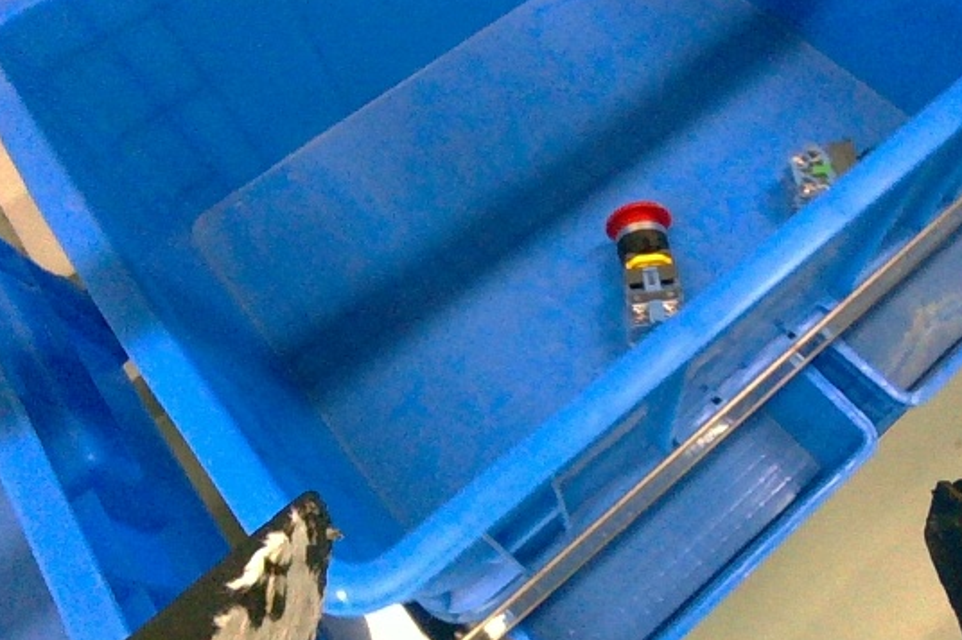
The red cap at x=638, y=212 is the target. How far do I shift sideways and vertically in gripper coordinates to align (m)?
right by 0.031 m and down by 0.073 m
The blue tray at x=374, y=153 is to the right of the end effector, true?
no
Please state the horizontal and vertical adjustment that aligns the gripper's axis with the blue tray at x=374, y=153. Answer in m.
left by 0.135 m and down by 0.059 m
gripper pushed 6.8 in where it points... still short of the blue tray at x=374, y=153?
yes
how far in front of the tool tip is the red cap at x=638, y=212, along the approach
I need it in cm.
32.3 cm
